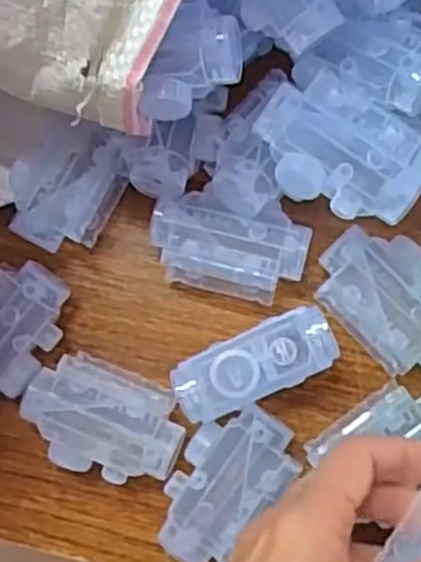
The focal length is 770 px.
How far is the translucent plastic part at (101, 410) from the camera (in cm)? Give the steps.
Edge pixels: (25, 389), (179, 453)
True size ≈ 7.4 cm
Apparent size = √((179 - 25)² + (453 - 389)²) = 167 px
Distance from the camera = focal length · true size / apparent size = 770 · 7.4 / 167 = 34.1 cm
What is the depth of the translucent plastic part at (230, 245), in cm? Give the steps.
Edge pixels: (150, 224), (305, 262)
True size ≈ 7.1 cm
Apparent size = √((305 - 150)² + (262 - 224)²) = 160 px
Distance from the camera = focal length · true size / apparent size = 770 · 7.1 / 160 = 34.2 cm
